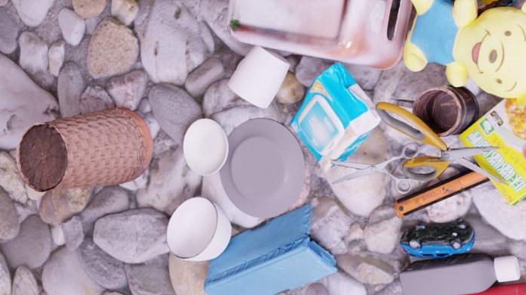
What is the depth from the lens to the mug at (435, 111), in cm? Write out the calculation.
Edge pixels: (396, 102), (477, 103)
Physical size across the line of sight ≈ 12.4 cm
Apparent size = √((477 - 396)² + (103 - 102)²) = 81 px
Focal length ≈ 700 px
Distance = focal length × physical size / apparent size = 700 × 12.4 / 81 = 107.2 cm
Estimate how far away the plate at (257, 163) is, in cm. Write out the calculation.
Edge pixels: (262, 118), (262, 219)
Physical size across the line of sight ≈ 18.1 cm
Apparent size = 219 - 118 = 101 px
Distance = focal length × physical size / apparent size = 700 × 18.1 / 101 = 125.4 cm
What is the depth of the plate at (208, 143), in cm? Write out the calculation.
Edge pixels: (204, 117), (204, 176)
Physical size across the line of sight ≈ 10.8 cm
Apparent size = 176 - 117 = 59 px
Distance = focal length × physical size / apparent size = 700 × 10.8 / 59 = 128.1 cm
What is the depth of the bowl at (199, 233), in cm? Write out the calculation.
Edge pixels: (166, 228), (231, 228)
Physical size across the line of sight ≈ 11.7 cm
Apparent size = 231 - 166 = 65 px
Distance = focal length × physical size / apparent size = 700 × 11.7 / 65 = 126.0 cm
